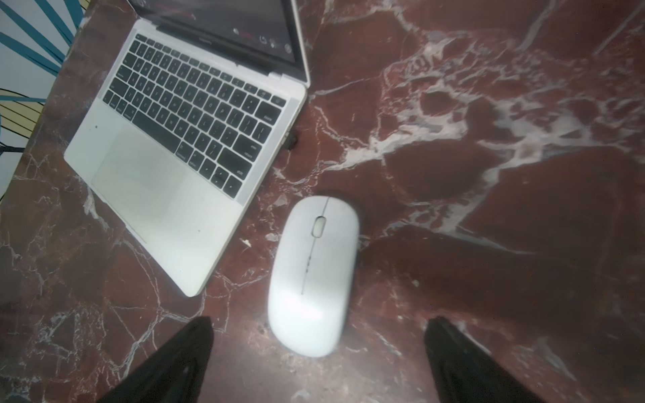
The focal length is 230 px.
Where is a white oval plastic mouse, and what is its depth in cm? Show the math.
Position in the image: (314, 276)
Opposite edges: (272, 268), (352, 282)
Apparent size = √((352 - 272)² + (282 - 268)²) = 81 px
Actual size ≈ 6.0 cm
Depth = focal length × actual size / apparent size = 230 × 6.0 / 81 = 17.0 cm
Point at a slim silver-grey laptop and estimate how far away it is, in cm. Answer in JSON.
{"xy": [149, 182], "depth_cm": 25.6}
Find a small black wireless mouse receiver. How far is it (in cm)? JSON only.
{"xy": [291, 139], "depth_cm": 20.4}
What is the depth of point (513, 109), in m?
0.16
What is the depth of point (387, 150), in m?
0.18
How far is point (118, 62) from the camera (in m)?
0.32
